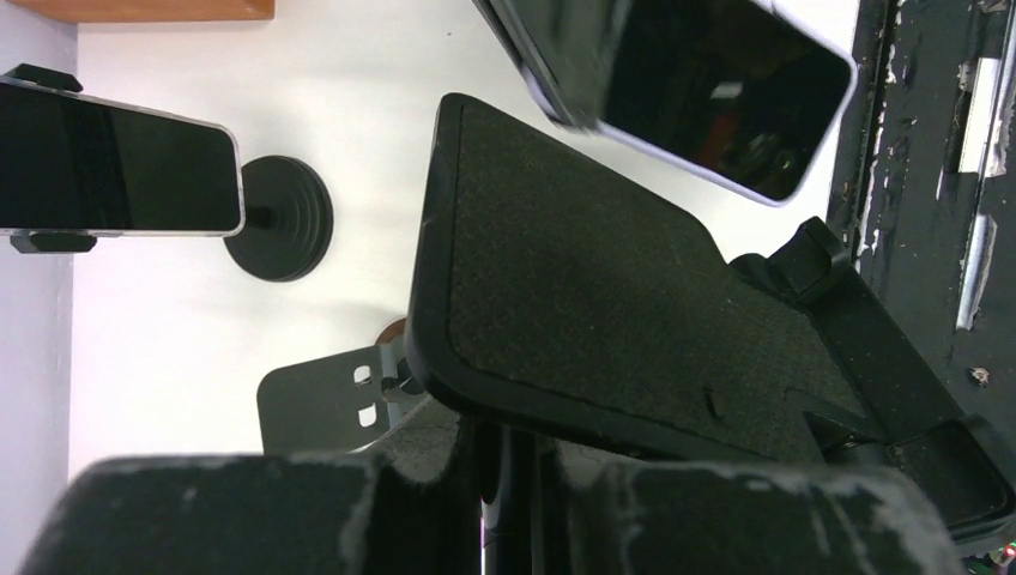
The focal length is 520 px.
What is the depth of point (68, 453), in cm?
56.8
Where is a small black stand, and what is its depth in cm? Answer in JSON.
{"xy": [280, 244], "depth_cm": 45.2}
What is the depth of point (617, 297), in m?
0.083
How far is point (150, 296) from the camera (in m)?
0.516
